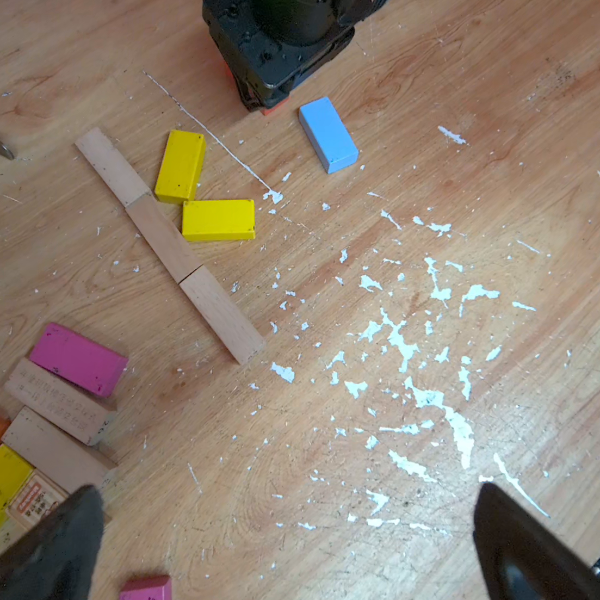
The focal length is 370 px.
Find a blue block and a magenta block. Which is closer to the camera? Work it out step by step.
Blue block: at (319, 117), depth ≈ 32.2 cm
Magenta block: at (65, 353), depth ≈ 26.3 cm
Comparison: 26.3 < 32.2
Closer: magenta block
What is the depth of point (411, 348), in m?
0.286
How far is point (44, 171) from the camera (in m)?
0.316
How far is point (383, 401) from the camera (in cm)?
27.5
